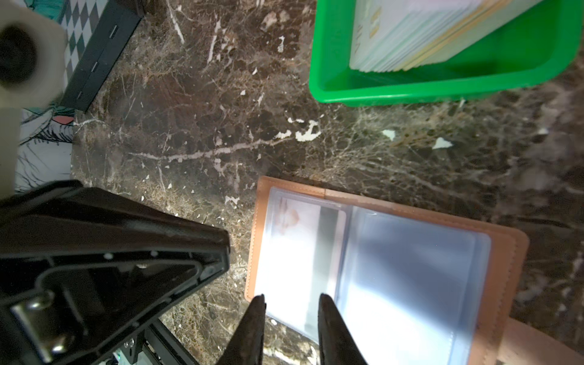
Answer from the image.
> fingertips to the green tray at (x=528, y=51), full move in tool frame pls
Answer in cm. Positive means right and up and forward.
(+11.5, +9.9, +5.2)
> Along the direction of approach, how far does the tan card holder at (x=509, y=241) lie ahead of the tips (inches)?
0.7
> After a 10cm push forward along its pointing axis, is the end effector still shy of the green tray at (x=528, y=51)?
no
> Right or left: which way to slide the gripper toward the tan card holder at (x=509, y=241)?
right
